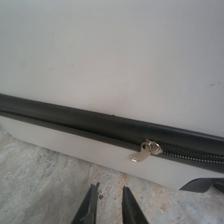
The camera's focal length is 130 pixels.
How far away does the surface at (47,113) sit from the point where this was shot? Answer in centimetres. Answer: 11.0 cm
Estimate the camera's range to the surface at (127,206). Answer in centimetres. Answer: 6.8 cm
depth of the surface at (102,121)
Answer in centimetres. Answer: 9.6 cm
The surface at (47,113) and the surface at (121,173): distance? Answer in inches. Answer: 5.4 in
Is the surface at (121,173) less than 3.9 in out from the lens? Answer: no
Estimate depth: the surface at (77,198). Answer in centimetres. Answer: 16.8 cm
